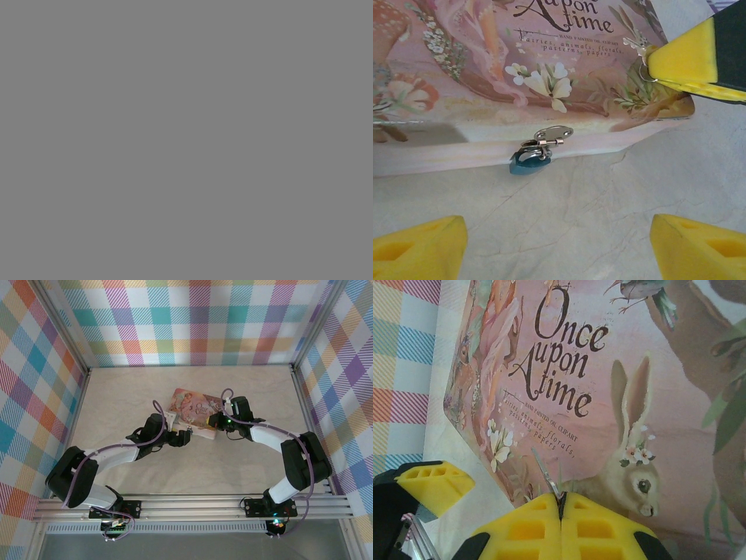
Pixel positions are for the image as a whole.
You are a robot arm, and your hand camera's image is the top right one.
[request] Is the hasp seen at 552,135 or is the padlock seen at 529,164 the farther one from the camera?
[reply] the padlock
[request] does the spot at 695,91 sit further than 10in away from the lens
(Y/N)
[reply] N
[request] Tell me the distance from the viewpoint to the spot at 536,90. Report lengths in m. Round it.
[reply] 0.12m
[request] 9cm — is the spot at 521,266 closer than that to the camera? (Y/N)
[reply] N
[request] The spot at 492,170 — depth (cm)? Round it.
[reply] 18cm
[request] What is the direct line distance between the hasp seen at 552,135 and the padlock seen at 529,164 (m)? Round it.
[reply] 0.03m
